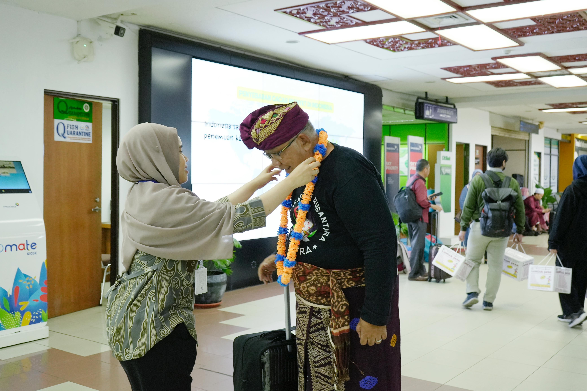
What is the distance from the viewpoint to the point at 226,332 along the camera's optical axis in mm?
4707

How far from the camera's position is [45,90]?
4.98 meters

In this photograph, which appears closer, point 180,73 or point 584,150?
point 180,73

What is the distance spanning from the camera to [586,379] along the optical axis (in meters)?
3.59

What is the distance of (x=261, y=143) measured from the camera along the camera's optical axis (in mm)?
1865

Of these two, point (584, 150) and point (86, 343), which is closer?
point (86, 343)

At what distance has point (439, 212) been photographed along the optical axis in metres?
10.4

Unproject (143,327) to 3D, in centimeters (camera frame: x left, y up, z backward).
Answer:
(50, -44, -170)

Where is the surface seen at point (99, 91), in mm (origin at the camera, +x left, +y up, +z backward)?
(2019, 1081, -5348)

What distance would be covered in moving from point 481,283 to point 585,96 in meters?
5.61

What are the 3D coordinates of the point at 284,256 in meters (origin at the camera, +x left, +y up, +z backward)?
(0.04, -0.24, -2.08)

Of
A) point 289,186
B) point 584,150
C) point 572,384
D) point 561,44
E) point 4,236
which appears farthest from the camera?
point 584,150

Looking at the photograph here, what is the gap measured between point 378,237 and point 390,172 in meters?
8.20

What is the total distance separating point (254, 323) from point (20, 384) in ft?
7.07

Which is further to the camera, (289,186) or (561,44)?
(561,44)

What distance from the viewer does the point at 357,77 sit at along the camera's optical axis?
8.98m

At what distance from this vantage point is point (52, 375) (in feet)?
12.0

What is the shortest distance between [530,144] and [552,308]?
12835mm

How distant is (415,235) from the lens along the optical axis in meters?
7.29

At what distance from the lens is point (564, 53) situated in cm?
720

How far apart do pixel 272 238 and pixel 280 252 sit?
17.0ft

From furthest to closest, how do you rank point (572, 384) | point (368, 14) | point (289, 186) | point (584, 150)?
point (584, 150) > point (368, 14) > point (572, 384) > point (289, 186)

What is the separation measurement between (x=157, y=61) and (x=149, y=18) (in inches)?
18.3
